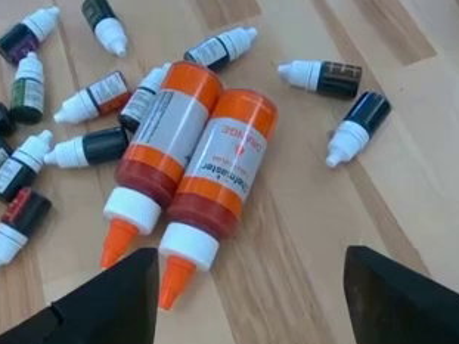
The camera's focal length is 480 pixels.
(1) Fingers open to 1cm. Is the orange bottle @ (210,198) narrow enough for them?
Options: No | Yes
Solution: No
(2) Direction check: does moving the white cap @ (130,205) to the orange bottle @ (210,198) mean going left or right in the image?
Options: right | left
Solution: right
